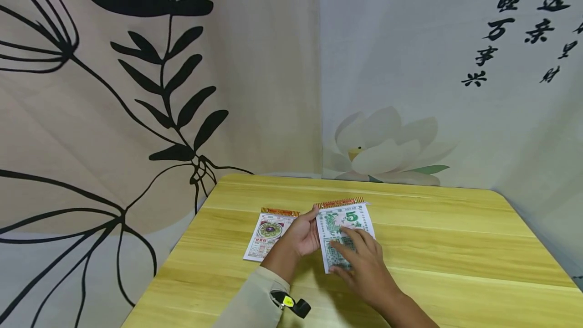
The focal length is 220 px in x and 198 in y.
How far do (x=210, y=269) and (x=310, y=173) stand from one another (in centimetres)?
46.4

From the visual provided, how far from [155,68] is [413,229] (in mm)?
823

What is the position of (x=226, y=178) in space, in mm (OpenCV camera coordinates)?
(-263, 61, 835)

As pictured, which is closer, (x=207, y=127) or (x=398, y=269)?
(x=398, y=269)

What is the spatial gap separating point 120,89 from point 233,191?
18.47 inches

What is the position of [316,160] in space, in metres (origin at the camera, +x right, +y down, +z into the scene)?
(0.073, -0.016, 0.768)

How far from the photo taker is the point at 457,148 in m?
0.654

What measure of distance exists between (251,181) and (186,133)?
11.80 inches

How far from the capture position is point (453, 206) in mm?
685

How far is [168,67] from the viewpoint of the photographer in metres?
0.533

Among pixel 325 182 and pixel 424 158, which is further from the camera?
pixel 325 182

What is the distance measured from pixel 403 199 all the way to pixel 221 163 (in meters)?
0.668

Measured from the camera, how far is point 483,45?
0.470 meters

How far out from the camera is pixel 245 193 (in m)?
0.781

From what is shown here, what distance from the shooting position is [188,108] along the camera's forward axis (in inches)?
24.11

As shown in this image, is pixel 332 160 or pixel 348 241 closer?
pixel 348 241

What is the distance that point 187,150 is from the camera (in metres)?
0.658

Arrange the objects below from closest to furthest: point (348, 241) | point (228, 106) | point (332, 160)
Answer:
point (348, 241), point (228, 106), point (332, 160)

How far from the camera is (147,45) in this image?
19.39 inches

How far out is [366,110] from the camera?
0.619 meters

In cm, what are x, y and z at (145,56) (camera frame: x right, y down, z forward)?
(-33.9, -27.2, 49.5)

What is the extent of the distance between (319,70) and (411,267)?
0.586 m

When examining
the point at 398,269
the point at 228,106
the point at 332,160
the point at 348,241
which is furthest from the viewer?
the point at 332,160
